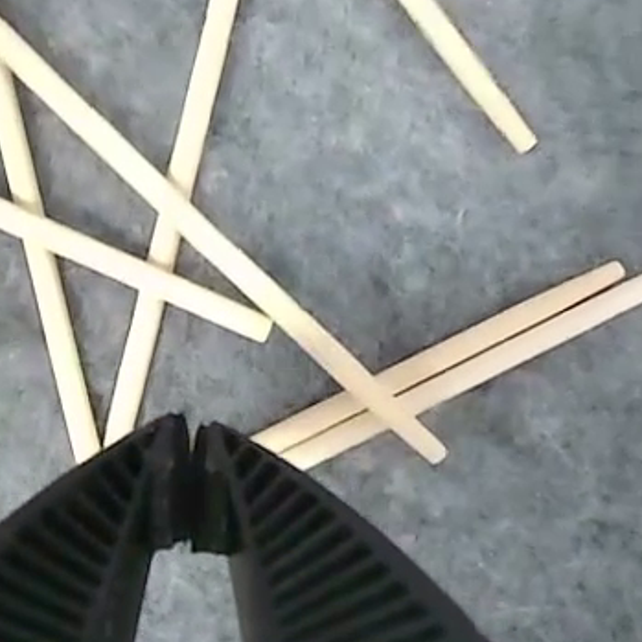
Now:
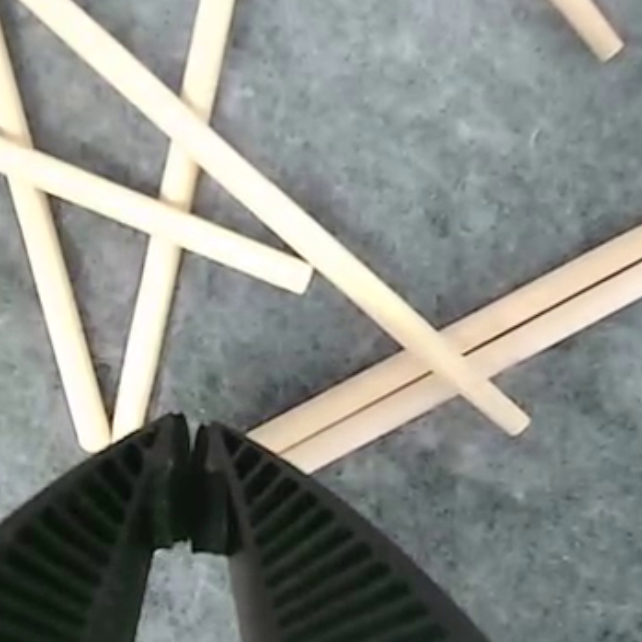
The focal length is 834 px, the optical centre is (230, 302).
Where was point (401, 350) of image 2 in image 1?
[343, 390]
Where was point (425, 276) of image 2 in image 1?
[367, 329]
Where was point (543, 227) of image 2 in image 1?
[467, 289]
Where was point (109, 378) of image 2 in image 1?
[101, 405]
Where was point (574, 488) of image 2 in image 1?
[486, 508]
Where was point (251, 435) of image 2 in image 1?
hidden
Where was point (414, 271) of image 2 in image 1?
[358, 324]
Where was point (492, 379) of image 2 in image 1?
[418, 416]
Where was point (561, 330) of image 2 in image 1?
[480, 375]
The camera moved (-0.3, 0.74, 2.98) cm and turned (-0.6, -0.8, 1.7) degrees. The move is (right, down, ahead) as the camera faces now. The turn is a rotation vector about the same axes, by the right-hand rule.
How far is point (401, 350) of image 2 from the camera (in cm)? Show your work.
In image 1: (343, 390)
Lens distortion: small
Without the rotation = (343, 390) rotated by (0.6, 0.8, -1.7) degrees = (357, 378)
Shift in x = 357 − 401 = -44 px
Pixels from centre = 357 − 230 = 127 px
Depth = (focal length × move right − pixels from centre × move ahead) ÷ shift = (834 × (-0.3) − 127 × 2.98) ÷ (-44) = (-250.2 − 378.46) ÷ (-44) = -628.66 ÷ (-44) = 14.3 cm
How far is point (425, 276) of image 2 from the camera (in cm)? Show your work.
In image 1: (367, 329)
Lens distortion: small
Without the rotation = (367, 329) rotated by (0.6, 0.8, -1.7) degrees = (380, 316)
Shift in x = 380 − 425 = -45 px
Pixels from centre = 380 − 230 = 150 px
Depth = (focal length × move right − pixels from centre × move ahead) ÷ shift = (834 × (-0.3) − 150 × 2.98) ÷ (-45) = (-250.2 − 447) ÷ (-45) = -697.2 ÷ (-45) = 15.5 cm
